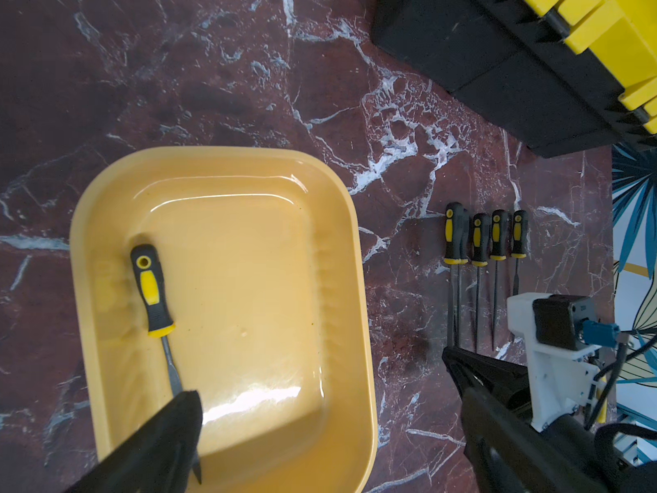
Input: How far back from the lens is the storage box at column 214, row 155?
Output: Measured from the camera, the storage box at column 214, row 155 is 0.163 m away.
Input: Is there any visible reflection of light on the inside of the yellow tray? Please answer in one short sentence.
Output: Yes, bright reflections of light are visible on the tray's glossy interior.
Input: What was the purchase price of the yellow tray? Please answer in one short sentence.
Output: The price of the tray cannot be determined from the photo.
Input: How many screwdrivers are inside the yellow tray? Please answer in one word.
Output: One
